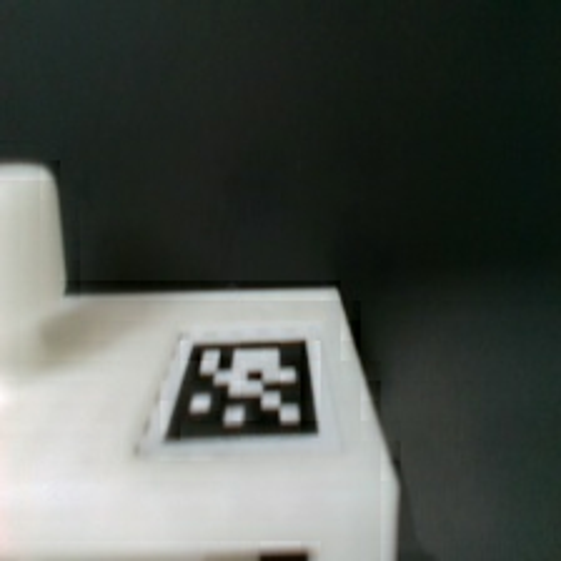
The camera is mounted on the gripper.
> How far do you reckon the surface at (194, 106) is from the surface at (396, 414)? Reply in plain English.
Roughly 0.065 meters in a straight line.
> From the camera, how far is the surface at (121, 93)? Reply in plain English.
Depth: 0.088 meters.
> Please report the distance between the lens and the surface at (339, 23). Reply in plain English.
Around 0.086 meters.
